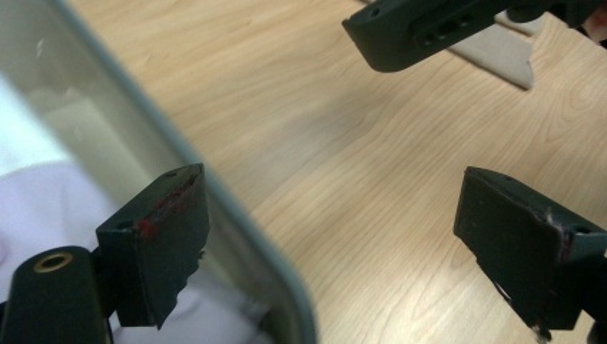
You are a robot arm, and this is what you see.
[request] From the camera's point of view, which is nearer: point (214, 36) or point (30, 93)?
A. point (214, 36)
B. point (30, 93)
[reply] B
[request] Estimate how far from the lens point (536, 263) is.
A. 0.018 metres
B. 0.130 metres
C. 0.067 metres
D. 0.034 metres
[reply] C
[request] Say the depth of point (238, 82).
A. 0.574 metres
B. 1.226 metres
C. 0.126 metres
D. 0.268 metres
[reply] D
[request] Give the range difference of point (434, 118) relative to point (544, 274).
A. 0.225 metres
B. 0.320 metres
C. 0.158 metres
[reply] A
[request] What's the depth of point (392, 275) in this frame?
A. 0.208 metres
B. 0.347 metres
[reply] A
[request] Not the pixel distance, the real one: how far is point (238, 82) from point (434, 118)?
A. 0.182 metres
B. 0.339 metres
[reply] A
